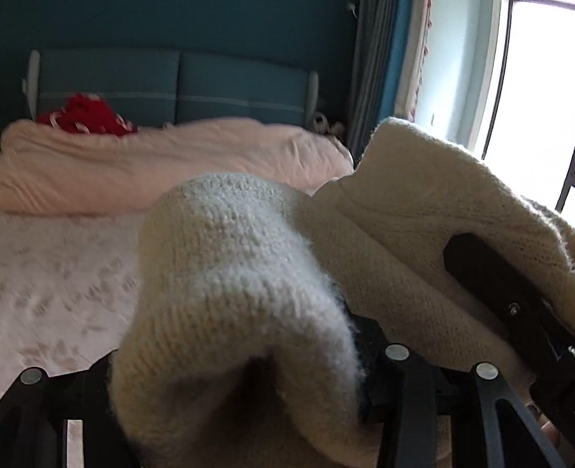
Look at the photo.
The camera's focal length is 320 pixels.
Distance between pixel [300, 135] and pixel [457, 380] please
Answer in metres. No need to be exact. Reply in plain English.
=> About 1.8 metres apart.
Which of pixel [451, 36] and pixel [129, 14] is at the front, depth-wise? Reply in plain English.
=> Pixel [129, 14] is the nearer one.
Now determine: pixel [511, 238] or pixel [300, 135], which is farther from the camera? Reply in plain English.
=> The farther one is pixel [300, 135].
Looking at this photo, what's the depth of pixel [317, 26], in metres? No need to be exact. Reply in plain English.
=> I'd estimate 2.0 metres.
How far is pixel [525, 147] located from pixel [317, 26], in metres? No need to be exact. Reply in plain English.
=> I get 1.9 metres.
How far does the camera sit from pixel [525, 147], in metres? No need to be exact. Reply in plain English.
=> Estimated at 1.9 metres.
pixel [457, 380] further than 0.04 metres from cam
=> Yes.
